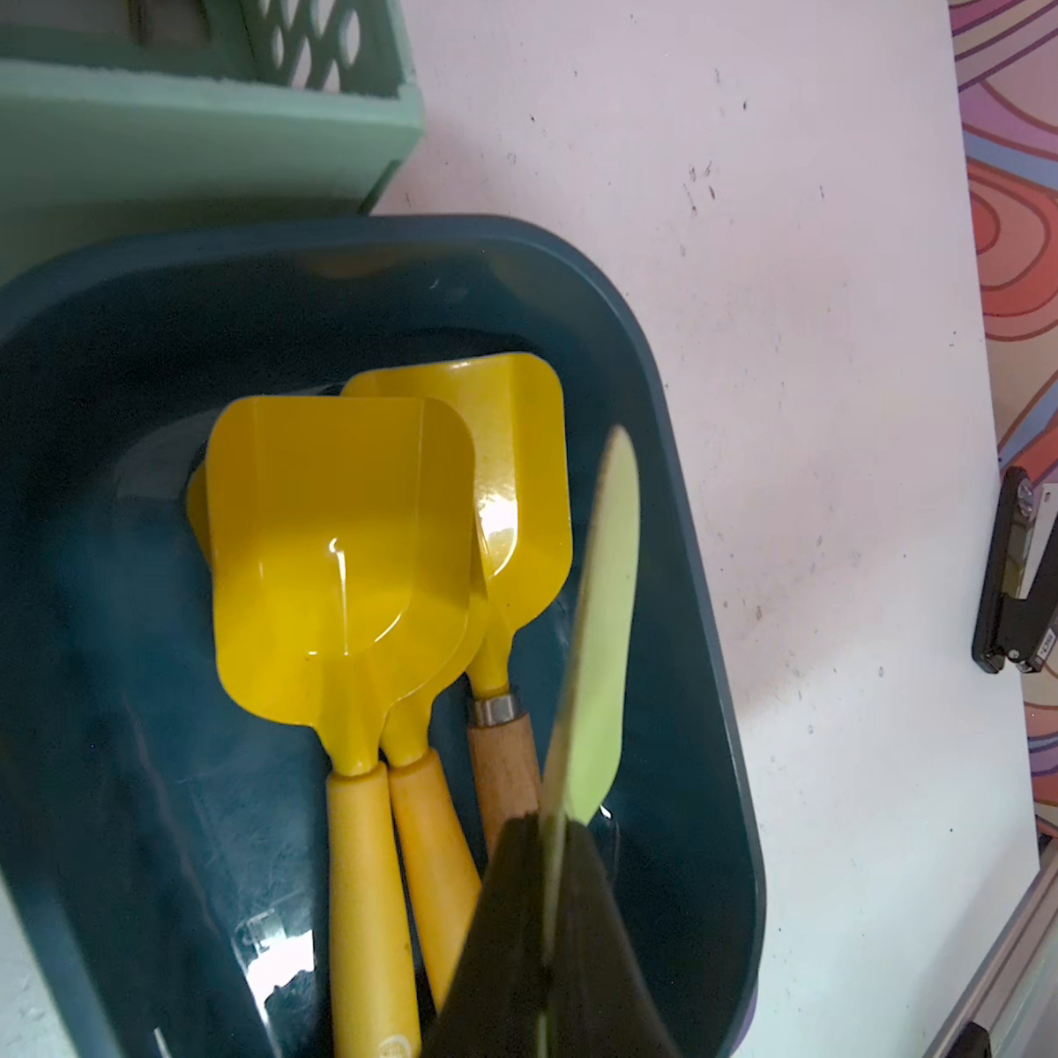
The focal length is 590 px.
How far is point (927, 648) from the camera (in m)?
0.40
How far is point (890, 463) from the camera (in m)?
0.37
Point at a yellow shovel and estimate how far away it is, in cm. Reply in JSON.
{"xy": [337, 482], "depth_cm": 14.9}
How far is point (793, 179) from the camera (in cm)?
32.1
